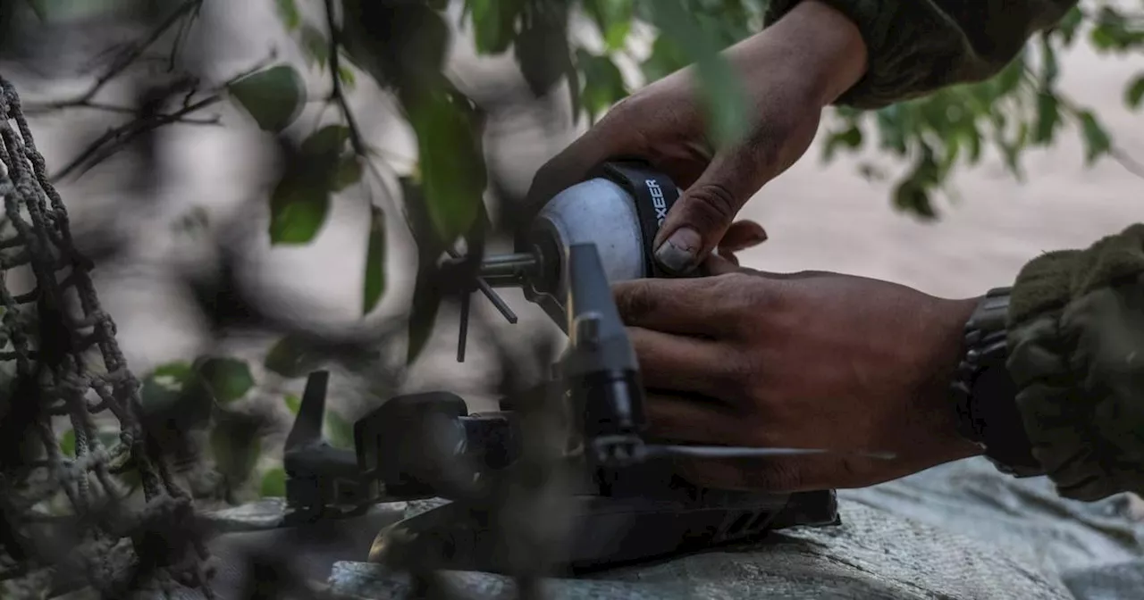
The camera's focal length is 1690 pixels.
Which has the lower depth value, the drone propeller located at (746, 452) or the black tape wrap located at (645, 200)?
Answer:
the drone propeller
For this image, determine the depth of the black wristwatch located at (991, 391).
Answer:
approximately 62.4 cm
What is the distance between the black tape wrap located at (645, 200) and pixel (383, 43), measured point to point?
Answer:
approximately 29.3 cm
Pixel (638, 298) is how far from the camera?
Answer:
approximately 65.3 cm
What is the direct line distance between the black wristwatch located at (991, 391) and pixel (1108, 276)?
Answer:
approximately 6.0 cm
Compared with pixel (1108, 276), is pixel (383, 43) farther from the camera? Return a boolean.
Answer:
false
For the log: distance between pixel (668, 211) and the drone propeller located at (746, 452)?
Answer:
approximately 18.0 cm
